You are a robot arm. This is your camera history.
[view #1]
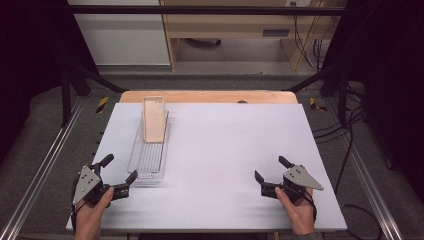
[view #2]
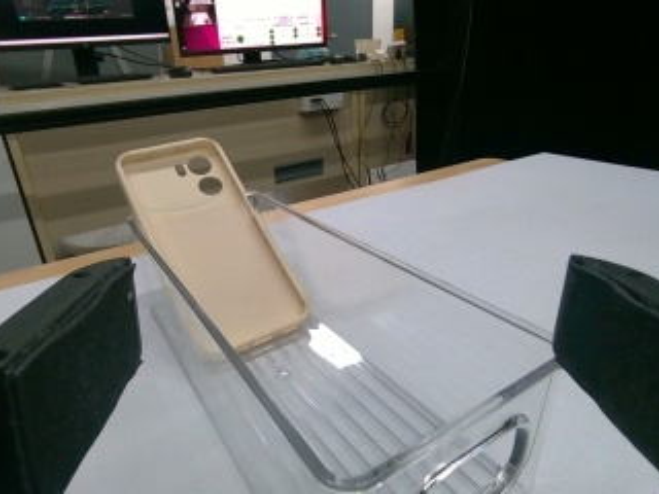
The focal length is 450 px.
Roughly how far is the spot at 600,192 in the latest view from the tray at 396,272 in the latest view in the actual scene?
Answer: Looks like 43.5 cm.
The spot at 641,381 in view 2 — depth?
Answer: About 7.5 cm from the camera.
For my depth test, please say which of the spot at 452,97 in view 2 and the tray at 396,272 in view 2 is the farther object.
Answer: My answer is the spot at 452,97 in view 2.
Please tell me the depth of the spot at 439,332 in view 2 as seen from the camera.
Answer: Depth: 20.5 cm.
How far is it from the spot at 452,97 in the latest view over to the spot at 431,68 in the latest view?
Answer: Looks like 12.3 cm.
